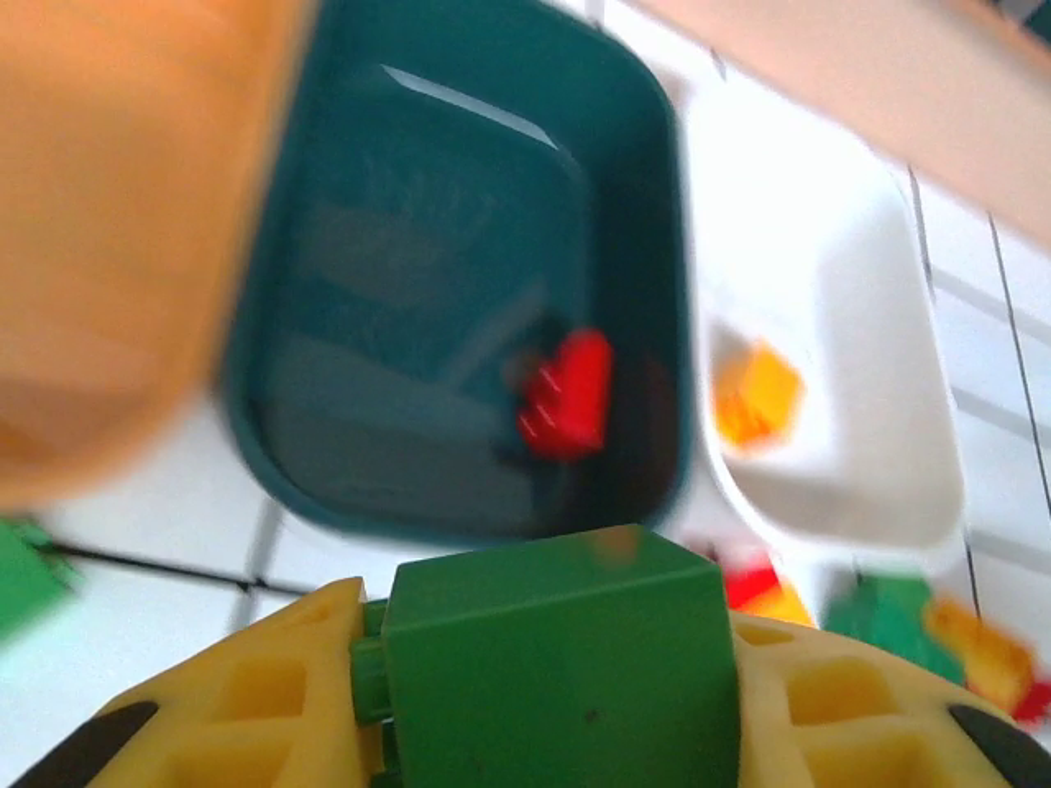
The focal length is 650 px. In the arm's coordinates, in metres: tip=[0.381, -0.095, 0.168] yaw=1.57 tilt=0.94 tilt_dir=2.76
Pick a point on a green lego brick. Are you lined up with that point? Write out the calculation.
Green lego brick: pixel (559, 649)
Where the gripper would land if lowered straight down: (532, 634)
Offset right in the picture ≈ -0.015 m, ignoring height (the point only appears right of the landing spot because of the viewpoint)
Offset up in the picture ≈ -0.003 m
Picture right, in the arm's axes = (cos(yaw), sin(yaw)) = (cos(1.57), sin(1.57)) = (0.001, 1.000)
Picture up, in the arm's axes = (-sin(yaw), cos(yaw)) = (-1.000, 0.001)
Move = offset right × picture right + offset up × picture up = -0.015 × (0.001, 1.000) + (-0.003) × (-1.000, 0.001) = (0.003, -0.015) m
Goal = tip + move = (0.381, -0.095) + (0.003, -0.015) = (0.384, -0.110) m
Length of the move = √(0.003² + (-0.015)²) = 0.015 m
Lined up (within 0.02 m)? 0.015 < 0.02, so yes
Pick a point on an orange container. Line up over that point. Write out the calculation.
Orange container: pixel (115, 214)
Where the gripper would land if lowered straight down: (532, 634)
Offset right in the picture ≈ -0.093 m
Offset up in the picture ≈ 0.149 m
Picture right, in the arm's axes = (cos(yaw), sin(yaw)) = (cos(1.57), sin(1.57)) = (0.001, 1.000)
Picture up, in the arm's axes = (-sin(yaw), cos(yaw)) = (-1.000, 0.001)
Move = offset right × picture right + offset up × picture up = -0.093 × (0.001, 1.000) + 0.149 × (-1.000, 0.001) = (-0.149, -0.093) m
Goal = tip + move = (0.381, -0.095) + (-0.149, -0.093) = (0.232, -0.188) m
Length of the move = √((-0.149)² + (-0.093)²) = 0.176 m
Lined up to begin with (within 0.02 m)? 0.176 ≥ 0.02, so no
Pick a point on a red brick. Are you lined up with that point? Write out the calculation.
Red brick: pixel (569, 394)
Where the gripper would land if lowered straight down: (532, 634)
Offset right in the picture ≈ 0.080 m
Offset up in the picture ≈ 0.097 m
Picture right, in the arm's axes = (cos(yaw), sin(yaw)) = (cos(1.57), sin(1.57)) = (0.001, 1.000)
Picture up, in the arm's axes = (-sin(yaw), cos(yaw)) = (-1.000, 0.001)
Move = offset right × picture right + offset up × picture up = 0.080 × (0.001, 1.000) + 0.097 × (-1.000, 0.001) = (-0.097, 0.080) m
Goal = tip + move = (0.381, -0.095) + (-0.097, 0.080) = (0.284, -0.015) m
Length of the move = √((-0.097)² + 0.080²) = 0.126 m
Lined up (within 0.02 m)? 0.126 ≥ 0.02, so no
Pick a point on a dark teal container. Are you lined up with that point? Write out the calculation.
Dark teal container: pixel (444, 247)
Where the gripper would land if lowered straight down: (532, 634)
Offset right in the picture ≈ 0.034 m, ignoring height (the point only appears left of the landing spot because of the viewpoint)
Offset up in the picture ≈ 0.173 m
Picture right, in the arm's axes = (cos(yaw), sin(yaw)) = (cos(1.57), sin(1.57)) = (0.001, 1.000)
Picture up, in the arm's axes = (-sin(yaw), cos(yaw)) = (-1.000, 0.001)
Move = offset right × picture right + offset up × picture up = 0.034 × (0.001, 1.000) + 0.173 × (-1.000, 0.001) = (-0.173, 0.034) m
Goal = tip + move = (0.381, -0.095) + (-0.173, 0.034) = (0.208, -0.061) m
Length of the move = √((-0.173)² + 0.034²) = 0.176 m
Lined up (within 0.02 m)? 0.176 ≥ 0.02, so no
